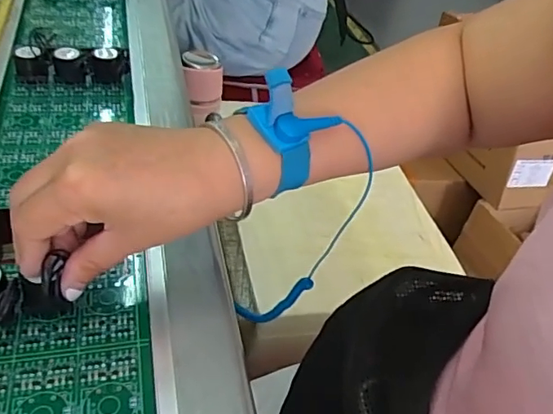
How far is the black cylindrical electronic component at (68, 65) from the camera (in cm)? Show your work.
Opposite edges: (68, 46), (68, 84)
Actual span ~ 3.3 cm
Span in pixels = 84 - 46 = 38 px
Focal length ~ 530 px
Distance from the camera = focal length * actual span / span in pixels = 530 * 3.3 / 38 = 46.0 cm
